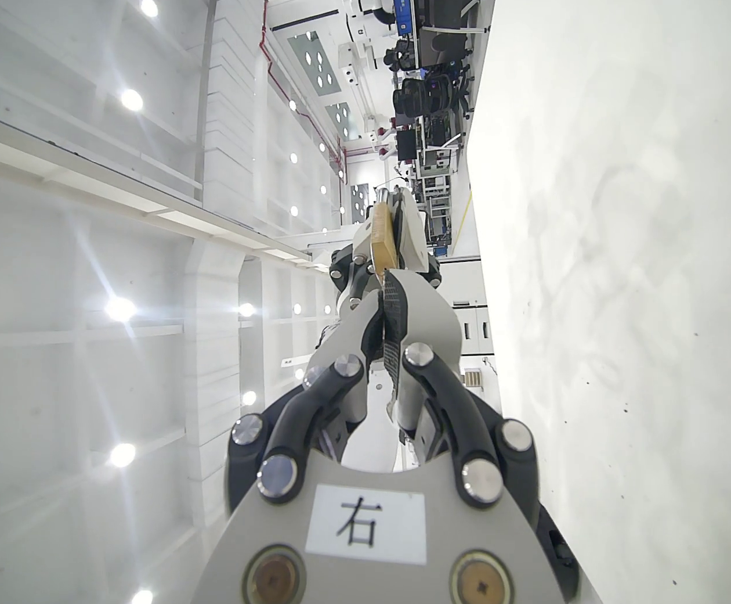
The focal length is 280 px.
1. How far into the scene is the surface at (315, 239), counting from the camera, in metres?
5.45m or so.
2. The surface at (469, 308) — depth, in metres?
Roughly 2.03m from the viewpoint.
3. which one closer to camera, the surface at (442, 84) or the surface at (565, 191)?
That would be the surface at (565, 191).
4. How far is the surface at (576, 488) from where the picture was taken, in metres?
Maybe 0.25m.
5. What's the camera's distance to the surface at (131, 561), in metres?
That's 2.79m.
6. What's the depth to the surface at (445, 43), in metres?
2.86m from the camera.
